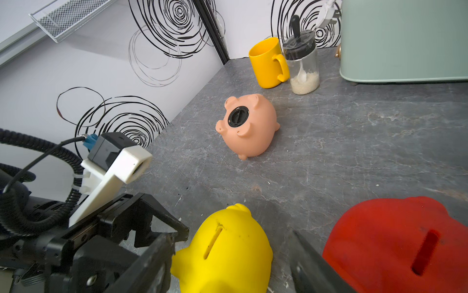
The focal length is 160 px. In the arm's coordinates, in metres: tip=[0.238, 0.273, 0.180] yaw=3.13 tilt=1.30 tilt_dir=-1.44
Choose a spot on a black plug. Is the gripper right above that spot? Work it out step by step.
Black plug: pixel (238, 115)
Where the gripper would land: (291, 286)
Offset right in the image ≈ -0.020 m
Offset up in the image ≈ 0.224 m
Image right, in the arm's axes = (cos(yaw), sin(yaw)) = (cos(3.13), sin(3.13)) = (-1.000, 0.012)
Image up, in the arm's axes = (-sin(yaw), cos(yaw)) = (-0.012, -1.000)
Move = offset right * image right + offset up * image up = -0.020 * (-1.000, 0.012) + 0.224 * (-0.012, -1.000) = (0.017, -0.224) m
New position = tip + move = (0.238, 0.273) + (0.017, -0.224) = (0.255, 0.049) m
Length of the move = sqrt(0.017^2 + (-0.224)^2) = 0.225 m
Lined up (within 0.02 m)? 0.225 >= 0.02, so no
